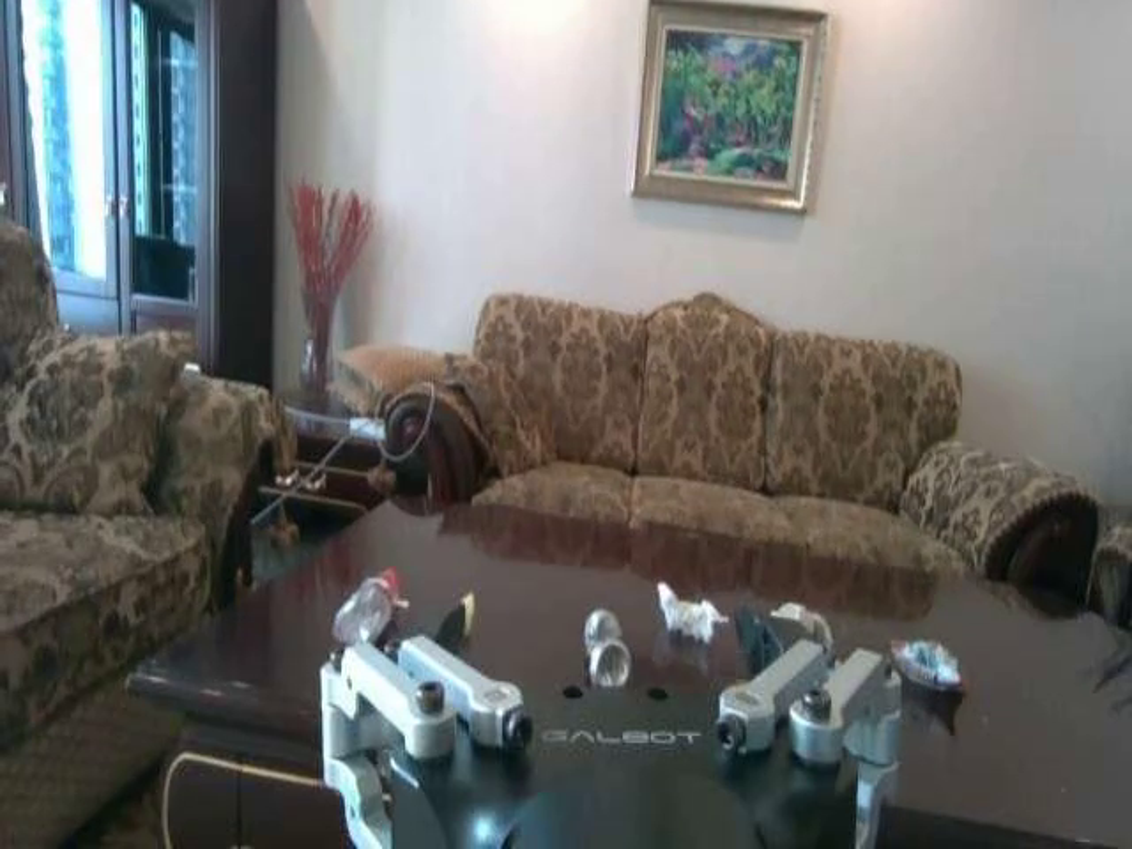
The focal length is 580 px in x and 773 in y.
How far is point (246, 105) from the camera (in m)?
2.66
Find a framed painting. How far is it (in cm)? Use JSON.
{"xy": [733, 71], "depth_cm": 261.0}
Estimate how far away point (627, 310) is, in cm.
276.6
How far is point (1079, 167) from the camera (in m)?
2.50
